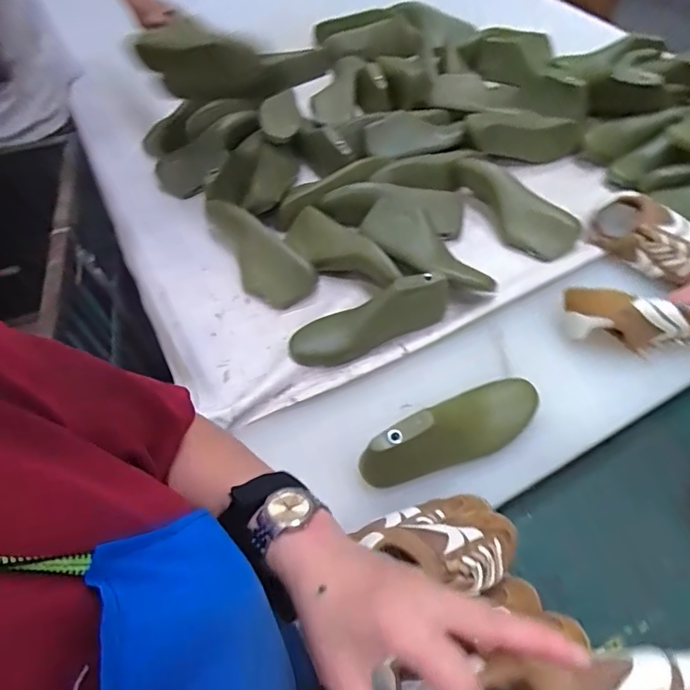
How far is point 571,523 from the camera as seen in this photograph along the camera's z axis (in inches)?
24.25

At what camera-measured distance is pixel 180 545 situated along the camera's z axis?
229 millimetres

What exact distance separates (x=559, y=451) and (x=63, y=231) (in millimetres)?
897

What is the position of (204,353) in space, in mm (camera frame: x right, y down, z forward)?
(-203, 12, 712)

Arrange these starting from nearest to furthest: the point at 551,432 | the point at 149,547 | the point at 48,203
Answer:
1. the point at 149,547
2. the point at 551,432
3. the point at 48,203

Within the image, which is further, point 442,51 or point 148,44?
point 442,51

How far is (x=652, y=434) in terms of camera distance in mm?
673

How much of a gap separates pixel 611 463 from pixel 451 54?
95.4 centimetres

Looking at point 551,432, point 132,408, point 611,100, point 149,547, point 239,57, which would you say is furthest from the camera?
point 611,100

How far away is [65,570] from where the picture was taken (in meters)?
0.182

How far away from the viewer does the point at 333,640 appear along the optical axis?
0.832ft

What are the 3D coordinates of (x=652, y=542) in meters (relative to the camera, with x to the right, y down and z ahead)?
(0.372, 0.239, 0.597)

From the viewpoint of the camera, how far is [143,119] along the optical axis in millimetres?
940

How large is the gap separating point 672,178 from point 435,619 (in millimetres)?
878

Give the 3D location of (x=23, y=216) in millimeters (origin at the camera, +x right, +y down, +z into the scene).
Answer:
(-709, -284, 1086)

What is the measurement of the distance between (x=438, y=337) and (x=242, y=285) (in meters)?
0.313

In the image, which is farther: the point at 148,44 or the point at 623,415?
the point at 148,44

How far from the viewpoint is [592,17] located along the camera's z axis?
1.875 metres

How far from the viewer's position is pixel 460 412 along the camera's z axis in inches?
23.41

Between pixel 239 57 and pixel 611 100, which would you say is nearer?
pixel 239 57

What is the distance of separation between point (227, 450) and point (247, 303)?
42.7cm

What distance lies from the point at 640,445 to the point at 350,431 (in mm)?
393

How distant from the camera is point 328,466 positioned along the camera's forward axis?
63.8cm
